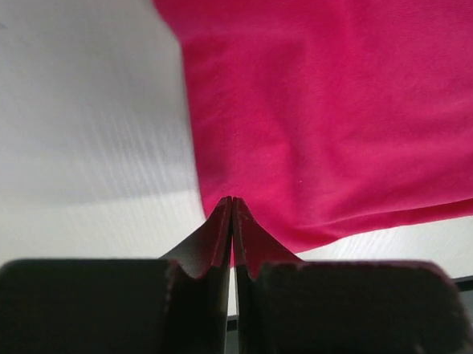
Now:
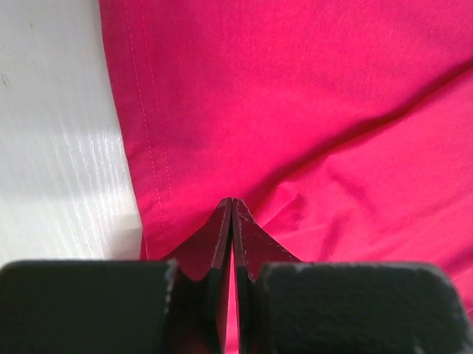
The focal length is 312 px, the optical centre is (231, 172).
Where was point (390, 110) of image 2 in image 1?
out of view
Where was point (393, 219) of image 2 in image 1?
out of view
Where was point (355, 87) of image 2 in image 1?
out of view
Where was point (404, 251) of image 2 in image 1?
out of view
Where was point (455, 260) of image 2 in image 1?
out of view
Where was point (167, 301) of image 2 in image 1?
on the gripper
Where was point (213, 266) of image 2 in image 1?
on the gripper
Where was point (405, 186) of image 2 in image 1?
out of view
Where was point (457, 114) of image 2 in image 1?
out of view
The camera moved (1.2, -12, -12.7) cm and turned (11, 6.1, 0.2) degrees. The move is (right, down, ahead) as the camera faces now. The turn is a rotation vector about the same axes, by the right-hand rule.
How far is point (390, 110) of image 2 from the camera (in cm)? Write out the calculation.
In image 1: out of view, so can't triangulate
Depth ≈ 18.6 cm
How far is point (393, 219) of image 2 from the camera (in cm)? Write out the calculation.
In image 1: out of view, so can't triangulate
Depth ≈ 25.0 cm
